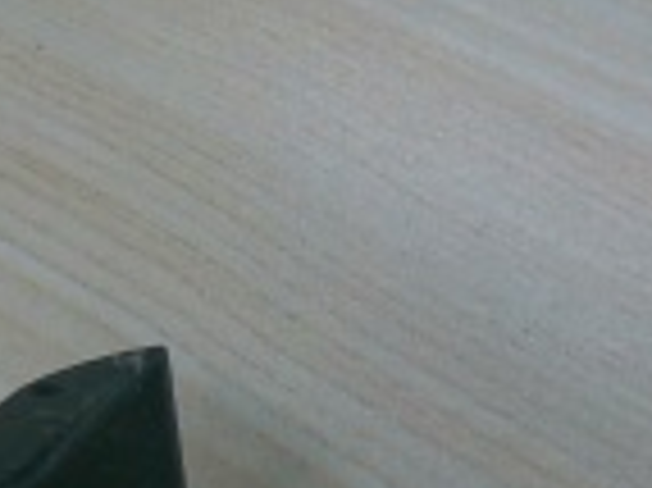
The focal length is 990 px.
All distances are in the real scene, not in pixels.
How far are point (189, 316) and point (335, 61) from each other? Roughly is fine. 37 millimeters
Range to point (262, 193)? Roughly is fine. 119 millimeters
Give me the range from the camera to point (84, 421). Roughly is fine. 72 millimeters
distance camera point (189, 316)
Roughly is fine. 112 millimeters
How far would I have to move to get from point (262, 193) to point (221, 198) in a straight line? Roughly is fine. 5 millimeters
